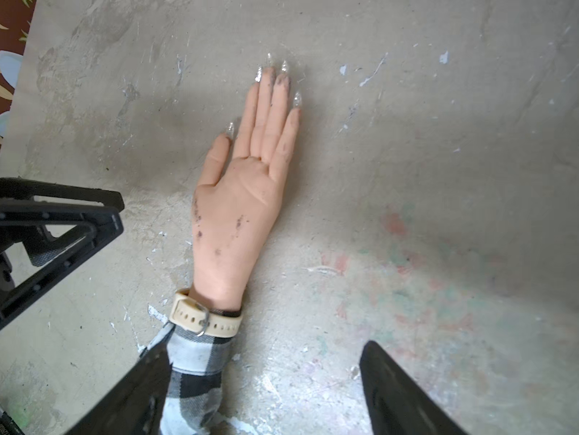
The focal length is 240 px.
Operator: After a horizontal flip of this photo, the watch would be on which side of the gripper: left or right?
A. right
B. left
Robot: A.
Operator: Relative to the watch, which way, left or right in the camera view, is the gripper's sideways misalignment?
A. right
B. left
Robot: A.
